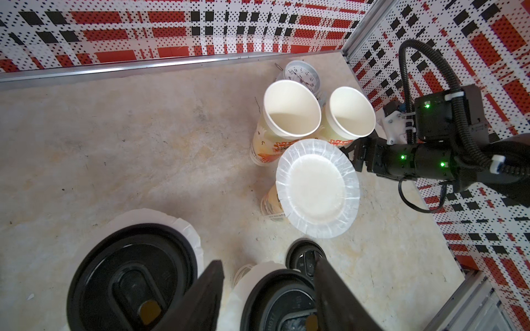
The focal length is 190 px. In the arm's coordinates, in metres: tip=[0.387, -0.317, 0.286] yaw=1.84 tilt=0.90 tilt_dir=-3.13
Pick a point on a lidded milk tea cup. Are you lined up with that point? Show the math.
Lidded milk tea cup: at (276, 298)
Spot straight below the gripper: (222, 251)
Gap right in the picture ≈ 0.035 m
Gap up in the picture ≈ -0.031 m
Picture right, in the arm's axes = (cos(yaw), sin(yaw)) = (cos(1.84), sin(1.84)) = (-0.266, 0.964)
Picture up, in the arm's axes = (-sin(yaw), cos(yaw)) = (-0.964, -0.266)
Move = gap right × picture right + gap up × picture up = 0.035 × (-0.266, 0.964) + (-0.031) × (-0.964, -0.266) = (0.021, 0.042) m
New position = tip + move = (0.387, -0.317) + (0.021, 0.042) = (0.408, -0.275) m
Length of the move = √(0.021² + 0.042²) = 0.047 m
Lined up (within 0.02 m)? 0.047 ≥ 0.02, so no
